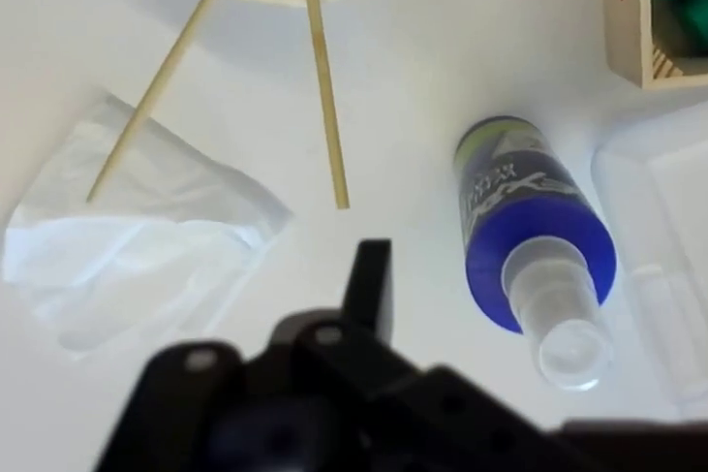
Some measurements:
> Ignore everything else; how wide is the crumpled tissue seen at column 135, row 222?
Somewhere near 0.112 m.
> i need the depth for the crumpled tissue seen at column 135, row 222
It's about 0.348 m away.
